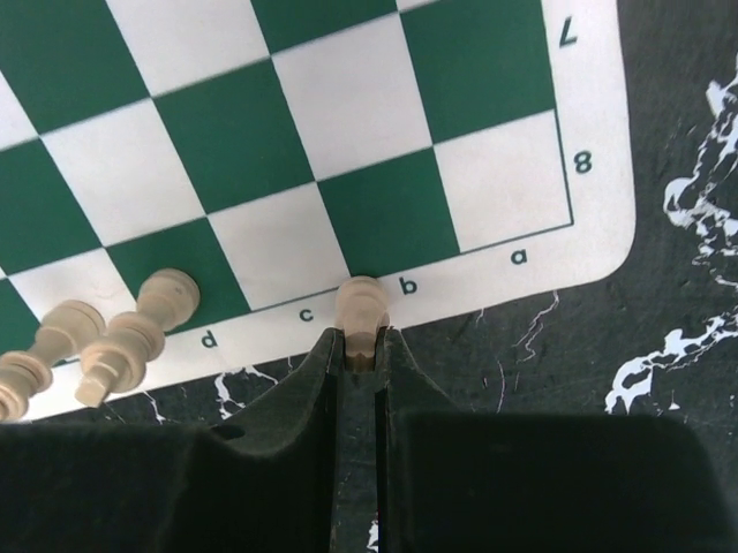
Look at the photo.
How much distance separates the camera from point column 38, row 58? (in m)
That's 0.141 metres.
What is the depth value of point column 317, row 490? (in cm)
Point column 317, row 490 sits about 7.8 centimetres away.
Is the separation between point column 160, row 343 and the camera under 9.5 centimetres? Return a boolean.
false
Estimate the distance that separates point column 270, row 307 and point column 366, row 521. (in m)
Best guess: 0.114 metres.
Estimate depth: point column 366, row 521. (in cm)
22.1 centimetres or so.
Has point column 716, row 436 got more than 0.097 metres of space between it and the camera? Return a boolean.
true
